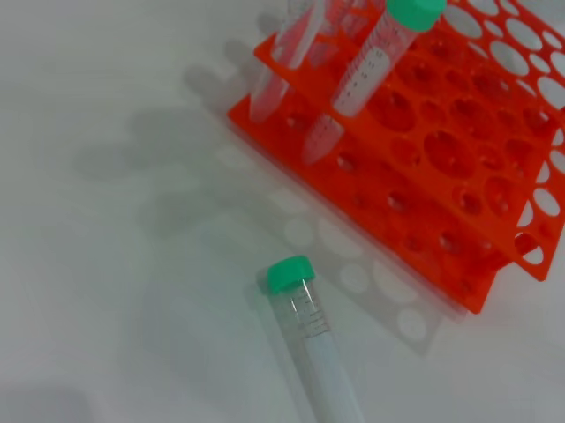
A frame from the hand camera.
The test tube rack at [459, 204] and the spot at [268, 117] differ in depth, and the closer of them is the test tube rack at [459, 204].
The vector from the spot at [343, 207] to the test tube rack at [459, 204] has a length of 2.3 in.
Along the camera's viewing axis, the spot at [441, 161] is 10.8 in out.
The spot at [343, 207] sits 11.0 in from the camera.
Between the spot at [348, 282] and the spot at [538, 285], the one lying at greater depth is the spot at [538, 285].
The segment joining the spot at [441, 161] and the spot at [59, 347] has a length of 7.7 in.
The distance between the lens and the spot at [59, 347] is 8.1 in.
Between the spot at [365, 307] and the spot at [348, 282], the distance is 0.6 in.
